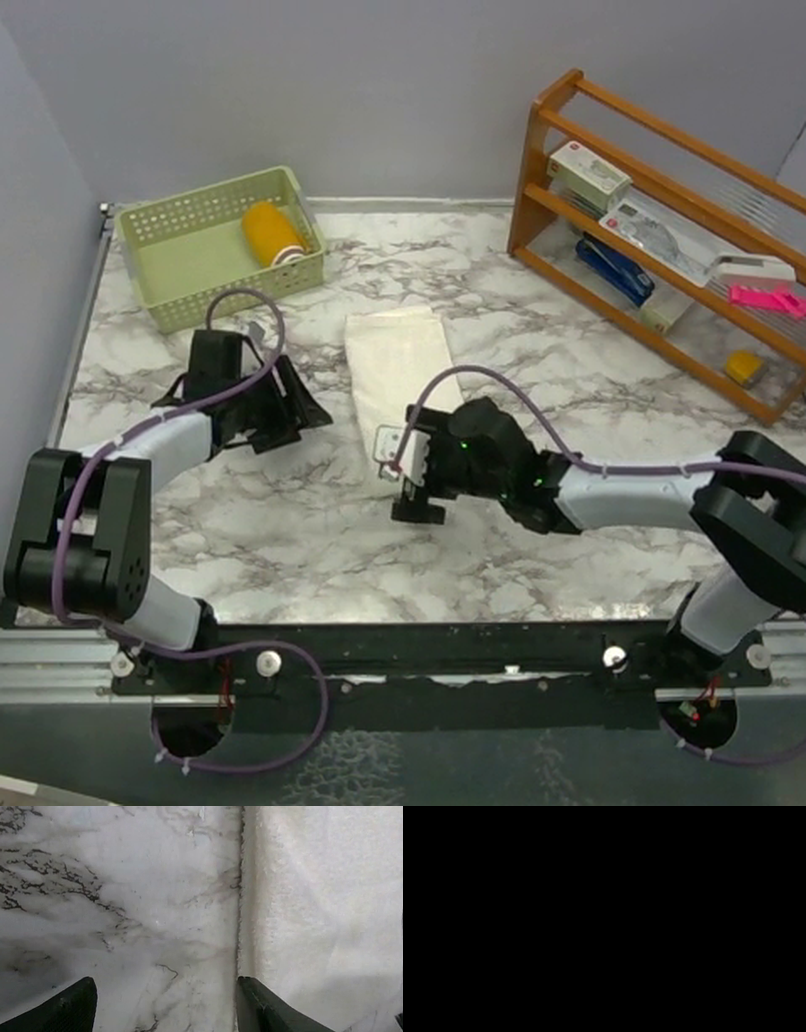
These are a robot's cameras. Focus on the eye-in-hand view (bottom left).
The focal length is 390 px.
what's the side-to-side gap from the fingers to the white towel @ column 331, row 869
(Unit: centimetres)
Measured sideways from the fingers, the position of the white towel @ column 331, row 869 is 9.1 cm right.
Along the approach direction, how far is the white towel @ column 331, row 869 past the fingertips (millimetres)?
The fingertips would come level with the white towel @ column 331, row 869 after a forward move of 88 mm.
